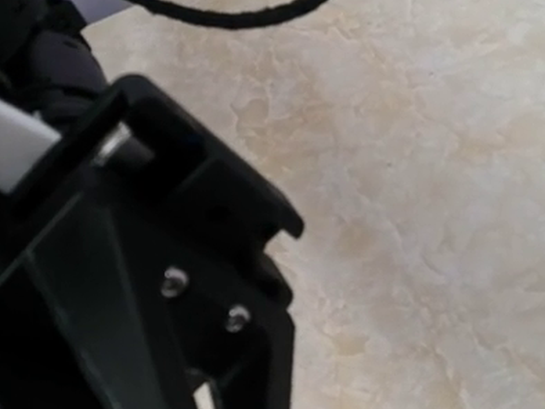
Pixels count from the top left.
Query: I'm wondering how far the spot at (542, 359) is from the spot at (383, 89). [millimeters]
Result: 227 mm.
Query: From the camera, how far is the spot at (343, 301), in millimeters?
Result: 422 mm.
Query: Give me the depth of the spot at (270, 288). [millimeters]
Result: 171 mm.
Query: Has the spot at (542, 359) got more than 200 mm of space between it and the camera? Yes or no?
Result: Yes.
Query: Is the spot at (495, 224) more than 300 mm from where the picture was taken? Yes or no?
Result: Yes.
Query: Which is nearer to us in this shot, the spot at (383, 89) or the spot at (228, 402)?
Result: The spot at (228, 402).
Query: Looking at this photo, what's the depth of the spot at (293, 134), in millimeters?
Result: 503 mm.
